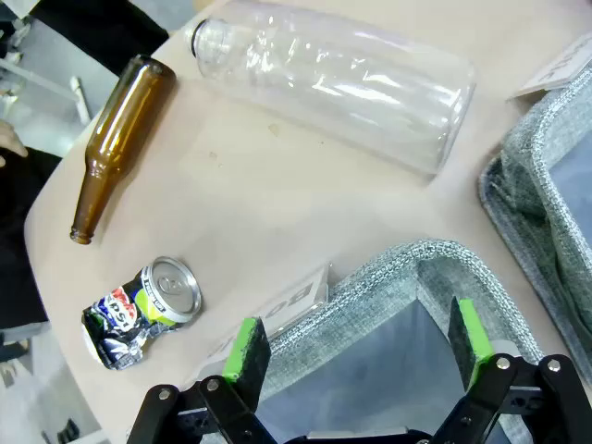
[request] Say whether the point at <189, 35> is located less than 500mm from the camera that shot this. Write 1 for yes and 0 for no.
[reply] 1
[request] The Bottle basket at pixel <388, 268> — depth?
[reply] 161mm
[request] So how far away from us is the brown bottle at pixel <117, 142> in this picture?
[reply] 276mm
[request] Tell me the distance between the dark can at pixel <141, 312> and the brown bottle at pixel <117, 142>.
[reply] 156mm
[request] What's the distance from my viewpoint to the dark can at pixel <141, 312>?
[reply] 245mm
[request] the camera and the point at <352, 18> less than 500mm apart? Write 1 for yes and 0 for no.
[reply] 1
